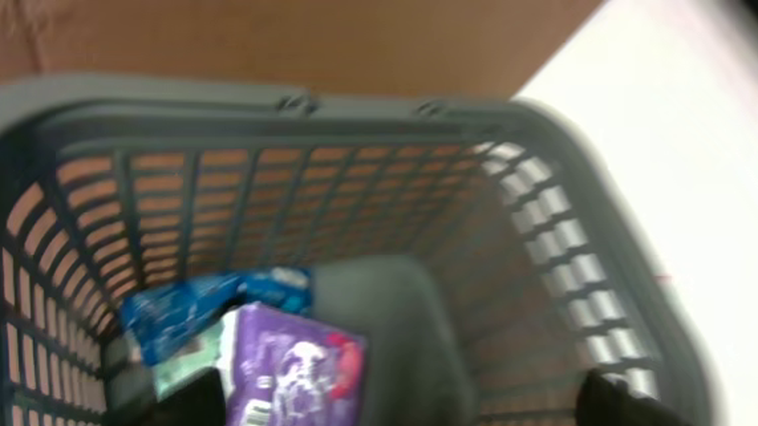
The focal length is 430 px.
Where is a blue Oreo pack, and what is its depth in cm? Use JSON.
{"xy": [170, 312], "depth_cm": 35.0}
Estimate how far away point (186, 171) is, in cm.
25.7
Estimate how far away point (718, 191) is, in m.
0.484
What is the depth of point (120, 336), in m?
0.361
